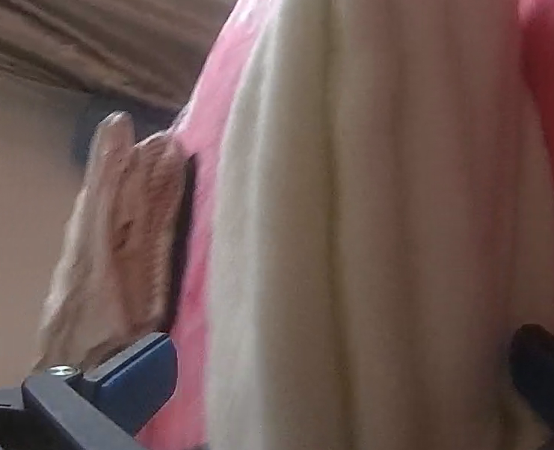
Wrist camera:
Out of the point at x=532, y=306 and the point at x=46, y=199, which one is the farther away?
=> The point at x=46, y=199 lies farther out.
Please tell me the depth of the point at x=16, y=20 as seen from the camera. Measure in m. Round it.
=> Its depth is about 1.7 m.
the depth at the point at x=26, y=72, in m? Round it.
=> Maybe 1.8 m.
quick q: the point at x=20, y=395 under 0.14 m from the cam? Return a boolean.
=> True
